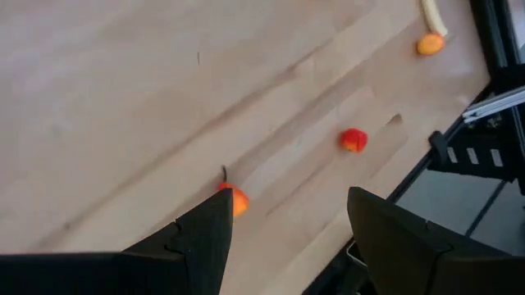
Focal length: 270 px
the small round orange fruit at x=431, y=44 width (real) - 3.9 centimetres
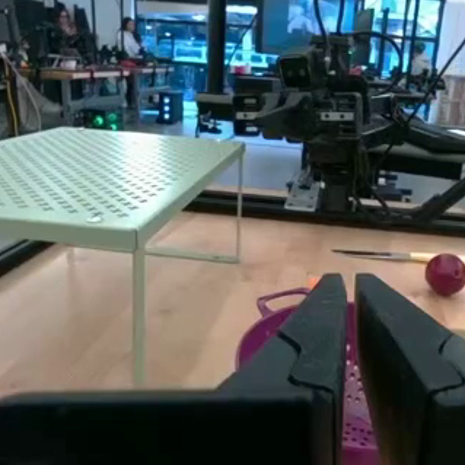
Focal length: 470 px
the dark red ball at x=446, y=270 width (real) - 4.7 centimetres
